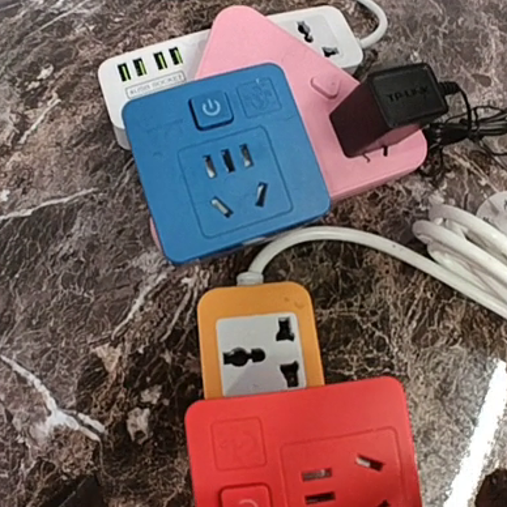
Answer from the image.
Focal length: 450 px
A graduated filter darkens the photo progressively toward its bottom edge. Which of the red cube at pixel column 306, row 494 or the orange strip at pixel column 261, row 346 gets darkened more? The red cube
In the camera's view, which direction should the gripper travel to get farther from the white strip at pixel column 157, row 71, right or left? Right
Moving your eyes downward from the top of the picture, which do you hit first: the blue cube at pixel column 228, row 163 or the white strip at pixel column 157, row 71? The white strip
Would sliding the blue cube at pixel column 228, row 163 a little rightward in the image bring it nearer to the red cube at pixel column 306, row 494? Yes
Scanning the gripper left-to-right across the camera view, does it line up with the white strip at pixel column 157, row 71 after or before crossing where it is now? Before
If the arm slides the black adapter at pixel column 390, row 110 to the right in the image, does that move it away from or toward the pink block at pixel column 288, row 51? Away from
